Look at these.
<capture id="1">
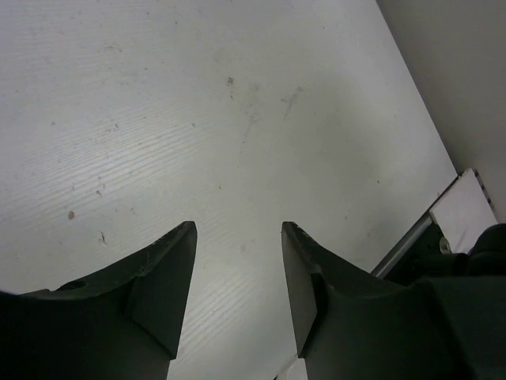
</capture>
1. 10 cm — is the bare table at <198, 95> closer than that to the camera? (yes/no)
no
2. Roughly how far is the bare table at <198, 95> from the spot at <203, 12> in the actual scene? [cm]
roughly 9.9 cm
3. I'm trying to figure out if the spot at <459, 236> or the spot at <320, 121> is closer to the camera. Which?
the spot at <320, 121>
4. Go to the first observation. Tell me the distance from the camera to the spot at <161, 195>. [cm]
roughly 25.9 cm
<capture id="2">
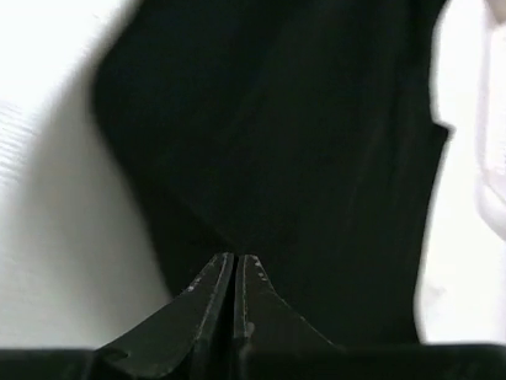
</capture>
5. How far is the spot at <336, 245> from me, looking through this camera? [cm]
roughly 40.0 cm
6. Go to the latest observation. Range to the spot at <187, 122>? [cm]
roughly 29.1 cm
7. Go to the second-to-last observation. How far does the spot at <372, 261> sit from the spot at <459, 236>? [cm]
roughly 21.8 cm
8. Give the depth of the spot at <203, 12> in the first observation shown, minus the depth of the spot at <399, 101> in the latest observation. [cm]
-18.3 cm
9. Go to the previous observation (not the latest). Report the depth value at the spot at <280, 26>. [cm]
roughly 38.3 cm
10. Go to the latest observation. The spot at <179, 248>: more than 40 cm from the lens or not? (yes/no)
no
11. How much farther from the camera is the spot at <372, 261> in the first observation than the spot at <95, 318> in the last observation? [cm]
13.8 cm
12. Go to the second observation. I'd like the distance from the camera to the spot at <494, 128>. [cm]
roughly 74.3 cm
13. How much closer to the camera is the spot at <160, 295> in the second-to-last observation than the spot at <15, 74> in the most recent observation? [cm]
13.1 cm
